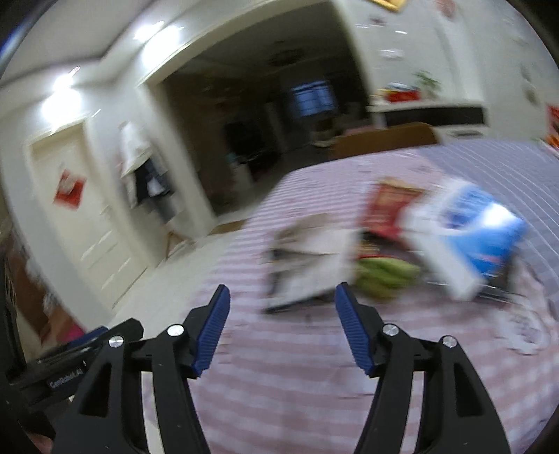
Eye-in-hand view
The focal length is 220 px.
### Which one is deeper in the image, the surface at (256, 177) or the table at (297, 366)?
the surface at (256, 177)

### Camera-to-surface at (148, 236) range? Answer in feet.
roughly 7.6 ft

### Which object, the surface at (168, 174) or the surface at (204, 199), has more distance to the camera?
the surface at (204, 199)

